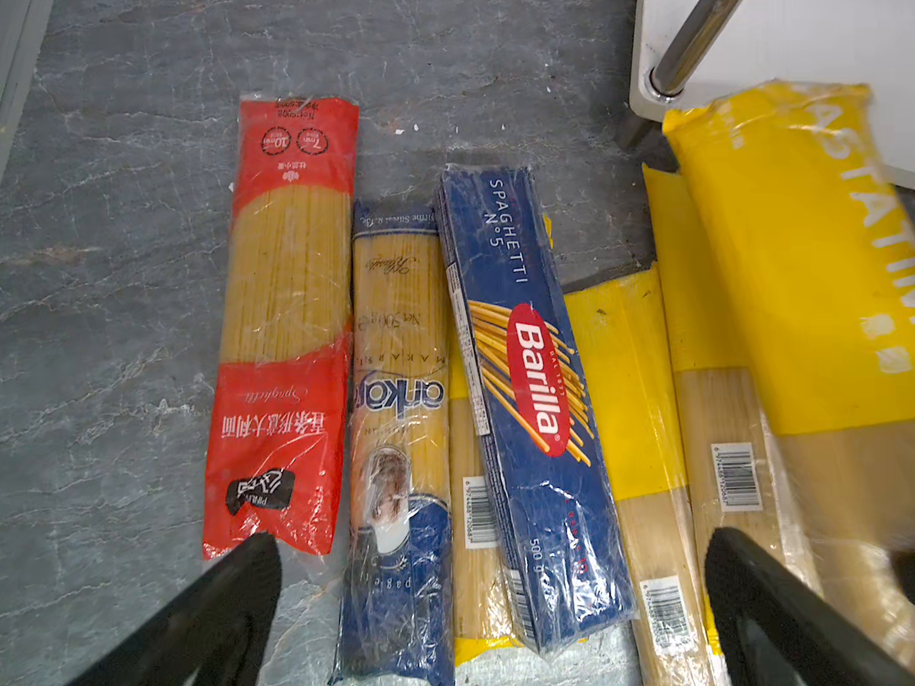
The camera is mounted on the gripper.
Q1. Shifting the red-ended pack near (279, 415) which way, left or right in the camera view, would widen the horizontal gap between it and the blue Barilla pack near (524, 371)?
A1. left

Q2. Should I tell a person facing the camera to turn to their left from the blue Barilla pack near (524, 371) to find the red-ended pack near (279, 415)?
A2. no

